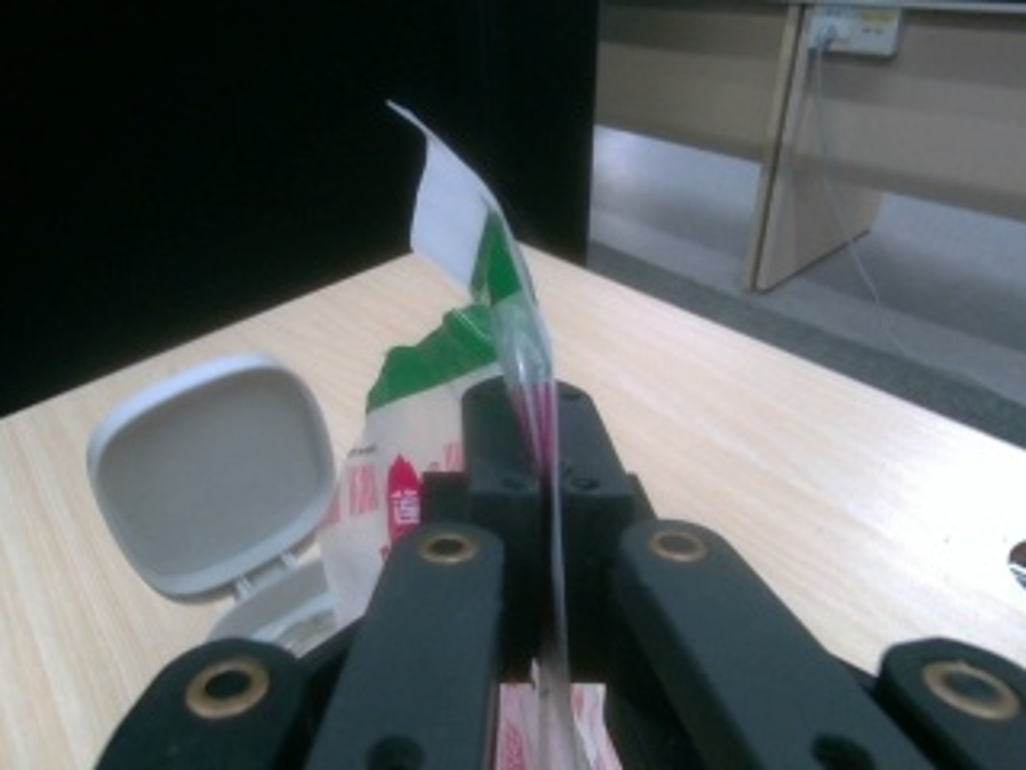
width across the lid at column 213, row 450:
7.4 cm
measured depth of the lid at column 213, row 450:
22.1 cm
